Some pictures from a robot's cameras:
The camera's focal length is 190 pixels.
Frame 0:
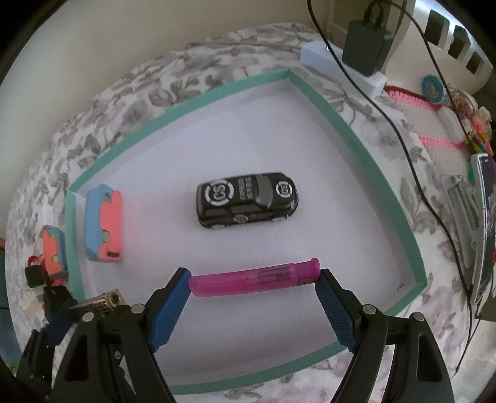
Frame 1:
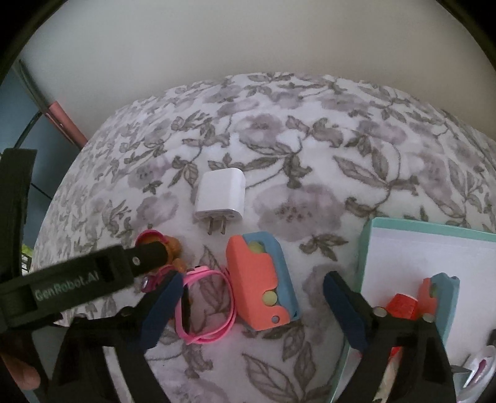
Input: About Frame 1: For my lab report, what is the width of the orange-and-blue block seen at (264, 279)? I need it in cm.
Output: 4.1
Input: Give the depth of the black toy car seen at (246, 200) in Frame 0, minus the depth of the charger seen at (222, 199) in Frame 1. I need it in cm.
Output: -3.5
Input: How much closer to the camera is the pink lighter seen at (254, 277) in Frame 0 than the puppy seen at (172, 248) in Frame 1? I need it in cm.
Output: 5.1
